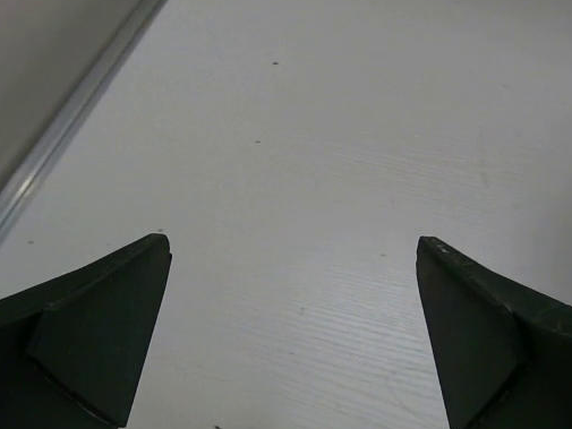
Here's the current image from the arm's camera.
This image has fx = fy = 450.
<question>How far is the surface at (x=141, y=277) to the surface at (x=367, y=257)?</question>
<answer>0.233 metres</answer>
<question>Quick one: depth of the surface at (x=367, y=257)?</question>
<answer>0.338 metres</answer>
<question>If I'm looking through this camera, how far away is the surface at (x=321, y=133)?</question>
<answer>0.400 metres</answer>
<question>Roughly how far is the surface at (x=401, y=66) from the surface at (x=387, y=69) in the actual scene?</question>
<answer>0.014 metres</answer>
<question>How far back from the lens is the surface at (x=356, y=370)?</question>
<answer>0.301 metres</answer>
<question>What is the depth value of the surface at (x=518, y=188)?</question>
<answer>0.353 metres</answer>
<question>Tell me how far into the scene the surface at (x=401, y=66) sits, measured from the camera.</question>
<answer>0.432 metres</answer>
